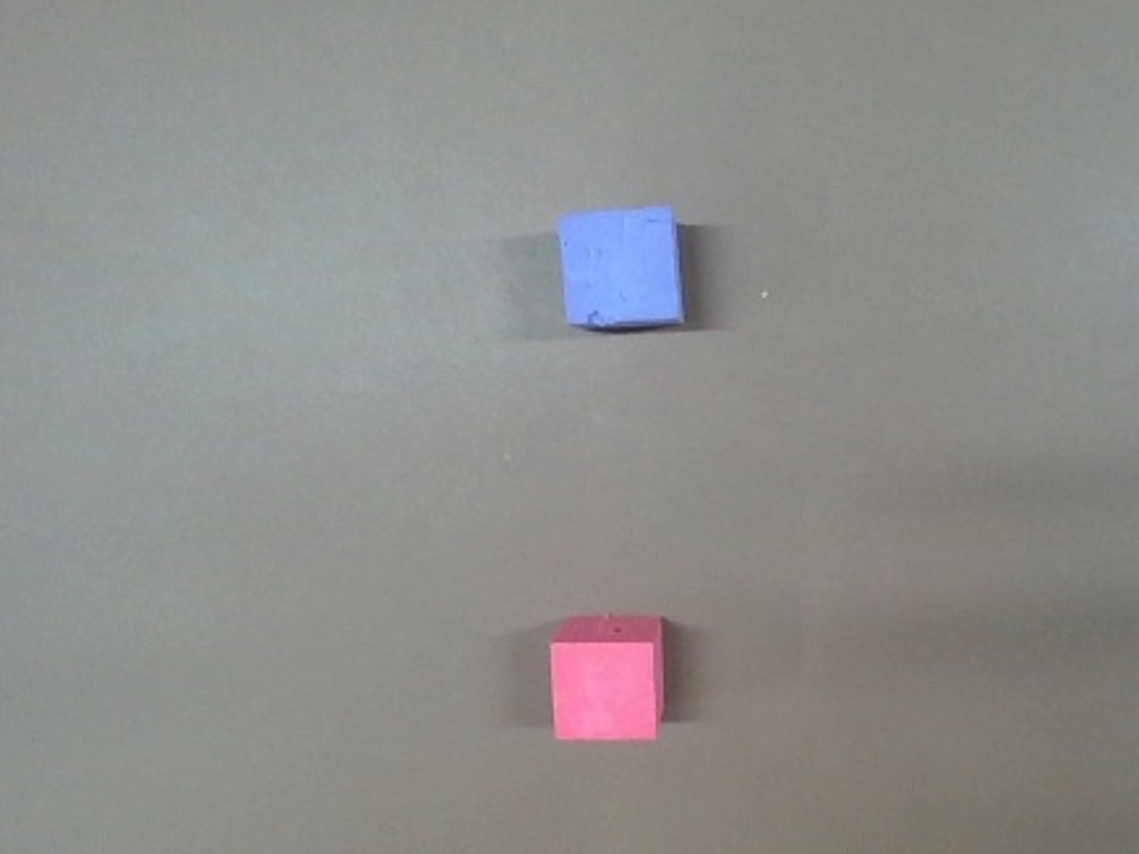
In the real world, how wide is the pinkish-red cube located at (607, 680)?
Answer: About 67 millimetres, judging by the image.
What distance is there between the purple-blue cube located at (617, 267) and the pinkish-red cube located at (607, 680)?
Answer: ~231 millimetres
